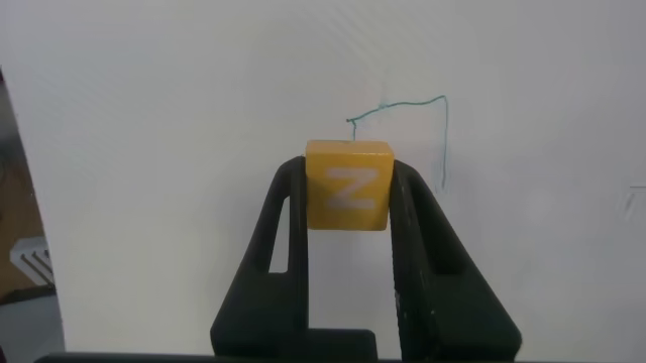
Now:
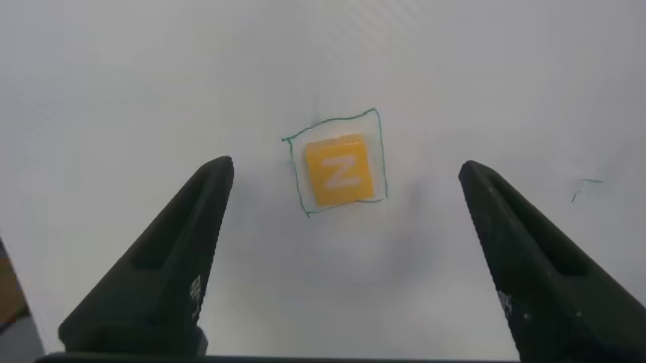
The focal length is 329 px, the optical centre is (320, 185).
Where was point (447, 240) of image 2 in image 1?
[496, 237]
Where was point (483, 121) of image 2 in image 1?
[548, 118]
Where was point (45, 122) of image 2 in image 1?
[107, 80]
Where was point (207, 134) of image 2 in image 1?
[272, 107]
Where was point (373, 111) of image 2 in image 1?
[443, 98]
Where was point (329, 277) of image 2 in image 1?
[373, 268]
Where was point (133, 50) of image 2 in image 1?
[210, 13]
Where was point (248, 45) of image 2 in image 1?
[328, 19]
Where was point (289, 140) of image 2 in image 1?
[353, 121]
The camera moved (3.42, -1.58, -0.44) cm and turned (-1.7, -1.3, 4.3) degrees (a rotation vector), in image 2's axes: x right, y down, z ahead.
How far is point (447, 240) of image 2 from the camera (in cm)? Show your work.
Same point in image 1: (496, 237)
Lens distortion: small
Corrected for the turn = (496, 237) rotated by (1.7, 1.3, -4.3) degrees = (508, 214)
Parallax in x = 508 − 447 = 61 px
Pixels from centre = 508 − 320 = 188 px
Depth = (focal length × move right − pixels from centre × move ahead) / parallax = (329 × 3.42 − 188 × (-0.44)) / 61 = (1125.18 − (-82.72)) / 61 = 1207.9 / 61 = 19.8 cm
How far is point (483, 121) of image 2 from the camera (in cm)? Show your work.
Same point in image 1: (548, 118)
Lens distortion: small
Corrected for the turn = (548, 118) rotated by (1.7, 1.3, -4.3) degrees = (555, 89)
Parallax in x = 555 − 483 = 72 px
Pixels from centre = 555 − 320 = 235 px
Depth = (focal length × move right − pixels from centre × move ahead) / parallax = (329 × 3.42 − 235 × (-0.44)) / 72 = (1125.18 − (-103.4)) / 72 = 1228.58 / 72 = 17.1 cm
